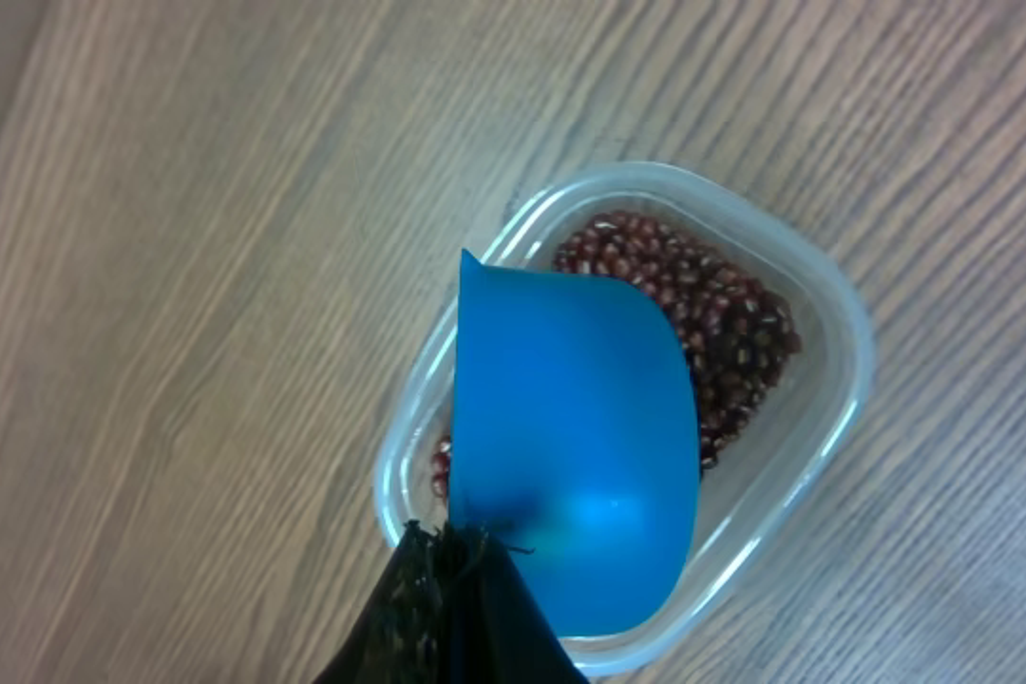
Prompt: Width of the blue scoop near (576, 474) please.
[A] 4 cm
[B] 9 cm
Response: A

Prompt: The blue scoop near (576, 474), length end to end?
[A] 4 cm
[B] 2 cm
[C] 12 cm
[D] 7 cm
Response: D

